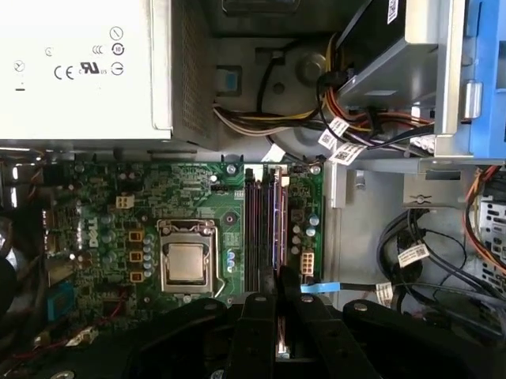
If the CPU socket is dragged toward the blue drive bracket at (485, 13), which side of the CPU socket leads, left or right? Answer: right
In pixel coordinates, is x of the CPU socket minus x of the blue drive bracket positive or negative? Answer: negative
If someone wrongly assumed the blue drive bracket and the CPU socket were equally far from the camera, would they underestimate or overestimate how big the CPU socket is compared with the blue drive bracket? Answer: underestimate
If paint floods the photo upward from the bottom, does the blue drive bracket stay clear of it longer than the CPU socket? Answer: yes
A gripper starting at the camera moves straight at a fixed speed. Which of the blue drive bracket or the CPU socket takes more time to reach? Answer: the CPU socket
